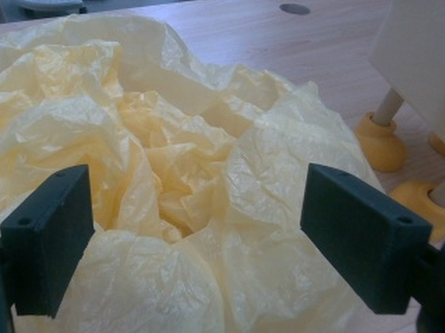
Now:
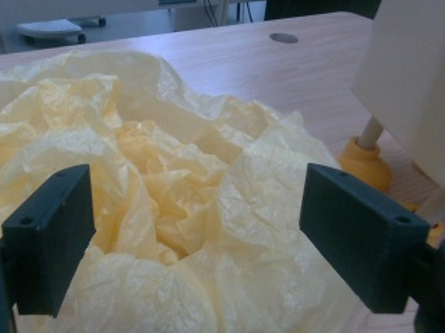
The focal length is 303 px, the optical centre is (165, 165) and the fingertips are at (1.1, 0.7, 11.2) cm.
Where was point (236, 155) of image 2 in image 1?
[245, 128]
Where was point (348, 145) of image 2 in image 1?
[362, 121]
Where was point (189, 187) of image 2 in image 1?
[194, 162]
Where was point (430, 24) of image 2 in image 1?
out of view
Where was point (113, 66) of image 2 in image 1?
[114, 32]
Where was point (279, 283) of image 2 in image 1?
[291, 263]
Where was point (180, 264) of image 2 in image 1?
[184, 242]
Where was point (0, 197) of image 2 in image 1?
out of view
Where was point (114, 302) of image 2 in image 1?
[113, 281]
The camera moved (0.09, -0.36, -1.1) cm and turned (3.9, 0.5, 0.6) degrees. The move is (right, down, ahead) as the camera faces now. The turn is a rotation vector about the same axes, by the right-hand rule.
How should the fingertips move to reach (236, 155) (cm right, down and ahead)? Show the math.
In image 1: (245, 128)
Lens distortion: small
Without the rotation = (245, 128) rotated by (-3.9, -0.5, -0.6) degrees = (241, 148)
Parallax in y = 148 - 155 = -7 px, too small to triangulate
Depth by eye: about 19.2 cm
Right of the camera = (x - centre x) * depth / focal length = (236 - 165) * 19.2 / 303 = 4.5 cm
Down from the camera = (y - centre y) * depth / focal length = (155 - 165) * 19.2 / 303 = -0.6 cm
Offset = (right, down, depth) - fingertips = (4.5, -0.6, 19.2) - (1.1, 0.7, 11.2) = (3.4, -1.3, 8.0) cm
Between the fingers? no
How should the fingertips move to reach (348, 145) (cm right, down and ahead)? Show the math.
In image 1: (362, 121)
Lens distortion: small
Without the rotation = (362, 121) rotated by (-3.9, -0.5, -0.6) degrees = (356, 140)
Parallax in x = 356 - 348 = 8 px, too small to triangulate
Depth by eye: about 25.9 cm
Right of the camera = (x - centre x) * depth / focal length = (348 - 165) * 25.9 / 303 = 15.6 cm
Down from the camera = (y - centre y) * depth / focal length = (145 - 165) * 25.9 / 303 = -1.7 cm
Offset = (right, down, depth) - fingertips = (15.6, -1.7, 25.9) - (1.1, 0.7, 11.2) = (14.5, -2.4, 14.7) cm
Between the fingers? no
